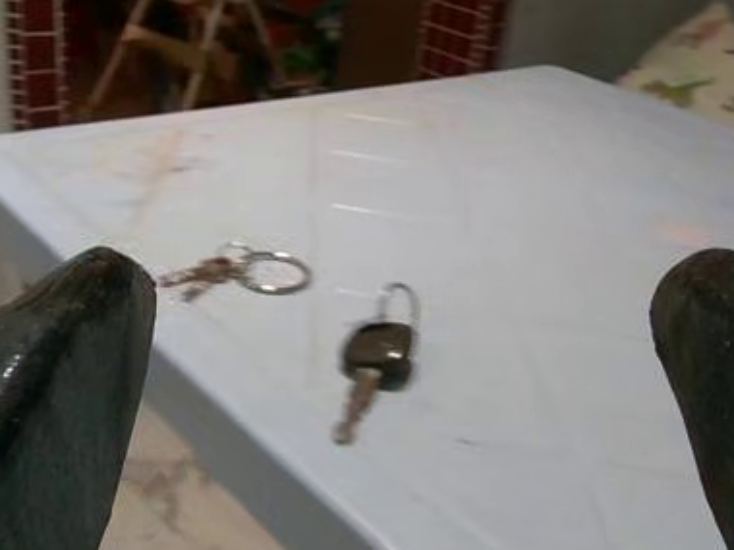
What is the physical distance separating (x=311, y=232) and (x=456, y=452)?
0.205 m

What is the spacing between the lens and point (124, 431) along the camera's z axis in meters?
0.091

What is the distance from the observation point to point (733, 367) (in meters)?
0.085

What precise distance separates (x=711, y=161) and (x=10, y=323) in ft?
2.835

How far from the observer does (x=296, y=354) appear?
14.73 inches

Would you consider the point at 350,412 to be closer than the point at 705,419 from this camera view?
No

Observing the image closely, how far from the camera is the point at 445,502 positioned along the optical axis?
303 millimetres

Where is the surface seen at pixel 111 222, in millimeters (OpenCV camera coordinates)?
(-155, -32, 472)

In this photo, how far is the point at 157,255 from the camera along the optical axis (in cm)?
44.1

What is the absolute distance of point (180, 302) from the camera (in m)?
0.401

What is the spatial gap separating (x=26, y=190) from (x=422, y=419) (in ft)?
1.012

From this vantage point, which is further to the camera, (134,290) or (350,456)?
(350,456)

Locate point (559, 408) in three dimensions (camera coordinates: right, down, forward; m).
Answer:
(0.089, 0.061, 0.367)

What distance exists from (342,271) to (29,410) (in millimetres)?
389

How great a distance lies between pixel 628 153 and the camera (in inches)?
31.70

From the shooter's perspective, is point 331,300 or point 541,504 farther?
point 331,300

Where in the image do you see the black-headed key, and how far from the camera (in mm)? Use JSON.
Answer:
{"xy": [373, 361], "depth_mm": 360}

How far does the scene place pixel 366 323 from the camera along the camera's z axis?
38.6cm
